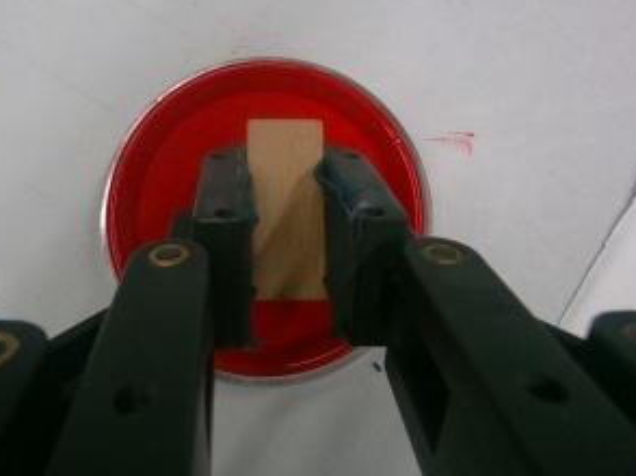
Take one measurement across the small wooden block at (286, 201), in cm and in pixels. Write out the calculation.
Physical size: about 3.8 cm
Edges: (285, 119), (288, 299)
Apparent size = sqrt((288 - 285)^2 + (299 - 119)^2) = 180 px
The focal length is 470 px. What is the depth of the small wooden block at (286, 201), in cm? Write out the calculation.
Distance = focal length * physical size / apparent size = 470 * 3.8 / 180 = 9.9 cm
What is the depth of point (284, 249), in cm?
10.1
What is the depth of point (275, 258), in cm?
10.1
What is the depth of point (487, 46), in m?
0.129
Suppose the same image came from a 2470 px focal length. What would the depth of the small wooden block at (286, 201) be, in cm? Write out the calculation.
Distance = focal length * physical size / apparent size = 2470 * 3.8 / 180 = 52.1 cm
